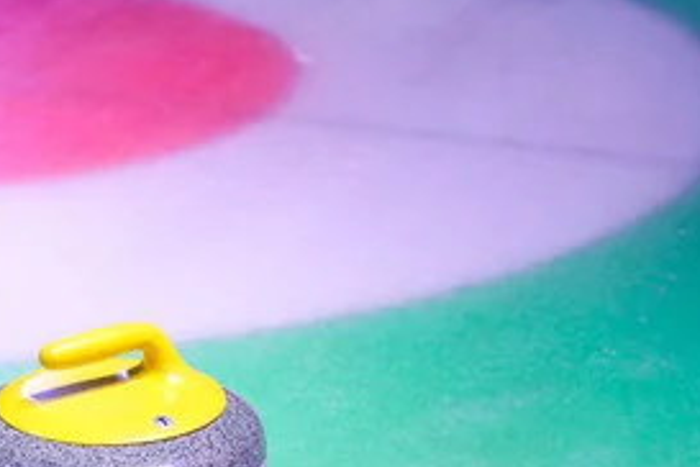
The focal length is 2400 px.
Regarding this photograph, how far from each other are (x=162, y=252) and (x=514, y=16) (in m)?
2.13

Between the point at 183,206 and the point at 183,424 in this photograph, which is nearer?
the point at 183,424

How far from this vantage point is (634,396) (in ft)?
13.1

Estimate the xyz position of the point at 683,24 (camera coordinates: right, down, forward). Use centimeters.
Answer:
(88, -55, 640)

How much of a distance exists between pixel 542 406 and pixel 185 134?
1645mm

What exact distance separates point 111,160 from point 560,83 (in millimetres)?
1261

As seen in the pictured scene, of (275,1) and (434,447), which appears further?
(275,1)

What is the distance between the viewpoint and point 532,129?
217 inches

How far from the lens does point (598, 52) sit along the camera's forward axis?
6.13 meters

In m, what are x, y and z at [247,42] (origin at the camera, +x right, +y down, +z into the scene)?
(-0.26, -0.49, 6.14)

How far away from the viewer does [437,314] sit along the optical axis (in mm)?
4332

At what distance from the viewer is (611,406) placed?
395 centimetres

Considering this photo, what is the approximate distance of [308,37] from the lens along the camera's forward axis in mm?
6227

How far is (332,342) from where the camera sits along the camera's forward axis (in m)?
4.19

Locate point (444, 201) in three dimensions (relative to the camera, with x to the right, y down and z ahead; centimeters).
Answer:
(20, -7, 496)

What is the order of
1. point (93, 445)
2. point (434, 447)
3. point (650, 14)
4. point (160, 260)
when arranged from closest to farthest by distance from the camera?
point (93, 445) < point (434, 447) < point (160, 260) < point (650, 14)

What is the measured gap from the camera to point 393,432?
383 centimetres

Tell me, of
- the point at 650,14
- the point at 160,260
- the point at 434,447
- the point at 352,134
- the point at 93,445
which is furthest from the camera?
the point at 650,14

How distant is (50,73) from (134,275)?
1437mm

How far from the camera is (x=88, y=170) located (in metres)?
5.11

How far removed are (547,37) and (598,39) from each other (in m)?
0.13

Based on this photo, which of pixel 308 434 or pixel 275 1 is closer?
pixel 308 434

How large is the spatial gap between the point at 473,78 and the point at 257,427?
2.71 m
